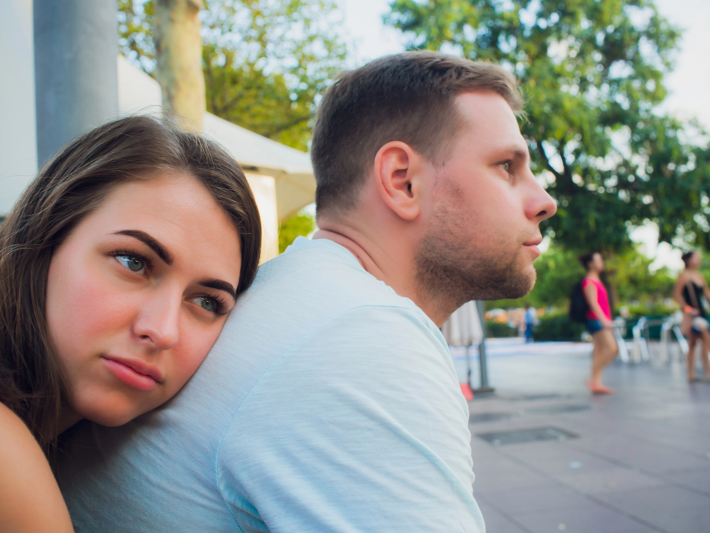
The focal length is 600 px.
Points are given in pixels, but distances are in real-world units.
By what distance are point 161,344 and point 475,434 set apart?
6045 millimetres

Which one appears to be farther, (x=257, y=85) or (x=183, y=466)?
(x=257, y=85)

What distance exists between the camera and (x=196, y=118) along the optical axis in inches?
189

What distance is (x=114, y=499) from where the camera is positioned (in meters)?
1.17

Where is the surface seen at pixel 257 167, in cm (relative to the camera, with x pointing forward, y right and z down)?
(554, -91, -92)

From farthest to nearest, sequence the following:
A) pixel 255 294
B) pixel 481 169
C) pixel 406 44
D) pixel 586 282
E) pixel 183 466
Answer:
1. pixel 406 44
2. pixel 586 282
3. pixel 481 169
4. pixel 255 294
5. pixel 183 466

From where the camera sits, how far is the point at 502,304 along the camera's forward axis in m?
66.6

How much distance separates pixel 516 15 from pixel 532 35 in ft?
2.94

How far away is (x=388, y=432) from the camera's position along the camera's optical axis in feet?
2.94

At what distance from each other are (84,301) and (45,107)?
1344 millimetres

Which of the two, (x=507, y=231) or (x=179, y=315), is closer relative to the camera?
(x=179, y=315)

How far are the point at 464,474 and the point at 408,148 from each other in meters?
1.03

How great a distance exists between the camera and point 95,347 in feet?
3.52

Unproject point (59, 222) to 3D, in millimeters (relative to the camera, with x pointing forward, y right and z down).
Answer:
(1158, -580, -87)

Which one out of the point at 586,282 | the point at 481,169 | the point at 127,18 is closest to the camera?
the point at 481,169

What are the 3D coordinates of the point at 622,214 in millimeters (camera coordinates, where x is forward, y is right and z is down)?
(18425, 8205, -1584)

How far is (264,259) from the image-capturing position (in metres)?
2.06

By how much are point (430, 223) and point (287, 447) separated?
3.11ft

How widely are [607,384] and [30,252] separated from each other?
11.5 m

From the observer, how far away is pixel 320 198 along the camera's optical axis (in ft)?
6.47

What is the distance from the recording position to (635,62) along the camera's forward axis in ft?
62.7

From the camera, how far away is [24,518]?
2.79ft

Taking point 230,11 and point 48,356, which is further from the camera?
point 230,11
